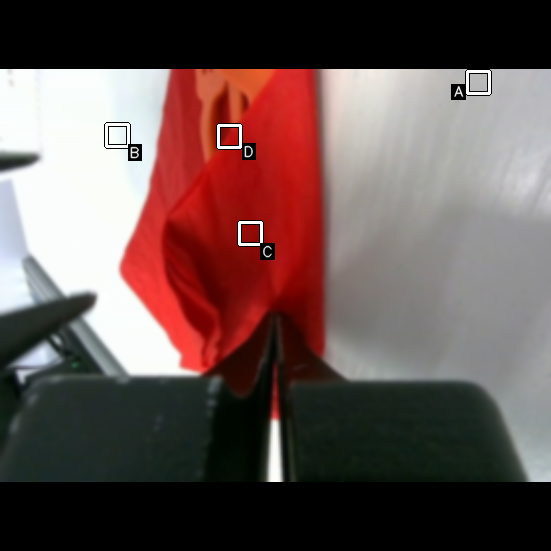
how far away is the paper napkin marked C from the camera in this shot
5.7 inches
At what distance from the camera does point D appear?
5.2 inches
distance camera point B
8.9 inches
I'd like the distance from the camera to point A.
3.3 inches
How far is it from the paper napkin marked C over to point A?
3.6 inches
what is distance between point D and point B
5.3 inches
